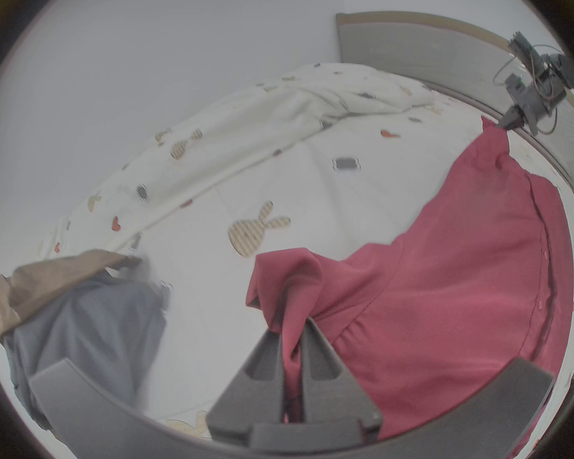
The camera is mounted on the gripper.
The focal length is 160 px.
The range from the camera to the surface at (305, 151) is 29 centimetres.
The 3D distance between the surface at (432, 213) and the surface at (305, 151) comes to 23 centimetres.
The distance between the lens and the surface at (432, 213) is 14 centimetres.
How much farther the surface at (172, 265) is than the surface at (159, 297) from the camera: 3 centimetres.
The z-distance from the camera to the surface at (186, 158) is 29 centimetres.
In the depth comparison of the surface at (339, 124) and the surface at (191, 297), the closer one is the surface at (191, 297).
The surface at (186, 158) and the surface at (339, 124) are 34 centimetres apart.
